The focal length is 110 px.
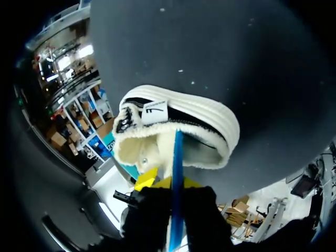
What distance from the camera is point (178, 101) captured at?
0.438ft

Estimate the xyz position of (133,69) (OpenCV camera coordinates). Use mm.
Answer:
(-86, -133, 187)

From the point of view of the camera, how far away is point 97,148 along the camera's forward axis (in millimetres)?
2814

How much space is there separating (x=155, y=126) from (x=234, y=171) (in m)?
0.160

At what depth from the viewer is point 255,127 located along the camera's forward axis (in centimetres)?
10.4

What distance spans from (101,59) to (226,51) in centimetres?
41.1

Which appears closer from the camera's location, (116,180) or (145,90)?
(145,90)

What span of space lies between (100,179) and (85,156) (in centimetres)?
98.7

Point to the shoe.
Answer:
(157, 141)

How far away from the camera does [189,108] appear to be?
0.395ft

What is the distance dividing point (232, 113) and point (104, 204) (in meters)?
4.238

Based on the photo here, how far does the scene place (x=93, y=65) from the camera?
210.3 cm

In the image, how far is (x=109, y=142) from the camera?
554mm

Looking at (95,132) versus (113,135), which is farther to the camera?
(95,132)

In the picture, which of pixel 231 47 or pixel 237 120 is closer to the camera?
pixel 231 47

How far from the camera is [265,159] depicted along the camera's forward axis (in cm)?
11.2

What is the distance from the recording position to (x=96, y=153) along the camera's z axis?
2.809m

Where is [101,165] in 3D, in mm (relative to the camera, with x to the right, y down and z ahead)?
(-2722, 1150, 3259)
